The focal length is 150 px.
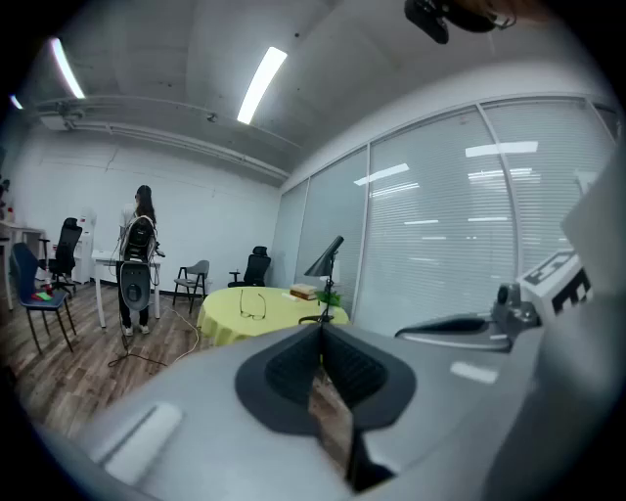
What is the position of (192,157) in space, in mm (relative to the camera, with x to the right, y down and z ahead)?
(-2560, -1900, 2215)

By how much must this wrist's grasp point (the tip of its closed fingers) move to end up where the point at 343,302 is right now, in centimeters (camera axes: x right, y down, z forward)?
(25.2, 45.7, 122.4)

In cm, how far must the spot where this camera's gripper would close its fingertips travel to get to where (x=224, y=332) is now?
68.4

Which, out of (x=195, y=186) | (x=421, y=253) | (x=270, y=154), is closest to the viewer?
(x=421, y=253)

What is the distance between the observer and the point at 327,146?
2.028 metres

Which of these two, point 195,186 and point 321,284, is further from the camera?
point 195,186

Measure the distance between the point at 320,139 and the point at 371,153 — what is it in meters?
1.376

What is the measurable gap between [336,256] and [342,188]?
795 mm

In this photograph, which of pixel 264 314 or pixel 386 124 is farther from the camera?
pixel 386 124

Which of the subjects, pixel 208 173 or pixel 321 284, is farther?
pixel 208 173

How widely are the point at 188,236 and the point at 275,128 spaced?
2.831m

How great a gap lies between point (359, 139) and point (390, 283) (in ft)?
5.367

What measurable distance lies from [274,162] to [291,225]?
173.5cm

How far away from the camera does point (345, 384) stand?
69 mm

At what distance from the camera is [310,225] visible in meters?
2.029

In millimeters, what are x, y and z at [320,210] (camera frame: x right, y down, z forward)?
(54, -500, 1899)

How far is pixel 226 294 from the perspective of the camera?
3.268 feet

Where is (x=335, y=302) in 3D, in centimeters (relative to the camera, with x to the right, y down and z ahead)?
(11.7, 33.9, 89.0)

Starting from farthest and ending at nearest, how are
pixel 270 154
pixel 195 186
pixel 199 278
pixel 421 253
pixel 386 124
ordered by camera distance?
pixel 270 154 → pixel 195 186 → pixel 199 278 → pixel 386 124 → pixel 421 253

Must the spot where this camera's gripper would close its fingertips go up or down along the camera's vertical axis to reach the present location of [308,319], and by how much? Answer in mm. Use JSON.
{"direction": "down", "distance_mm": 362}

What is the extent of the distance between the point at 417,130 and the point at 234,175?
3.295 meters

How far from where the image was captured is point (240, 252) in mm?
2864

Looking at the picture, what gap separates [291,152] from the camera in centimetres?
289.1

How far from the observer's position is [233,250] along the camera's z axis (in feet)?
9.155

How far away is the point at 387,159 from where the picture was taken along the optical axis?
1179 mm

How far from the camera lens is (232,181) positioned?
9.064 ft

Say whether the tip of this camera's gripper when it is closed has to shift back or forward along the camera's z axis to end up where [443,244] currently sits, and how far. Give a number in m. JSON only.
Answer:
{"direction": "forward", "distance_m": 0.658}
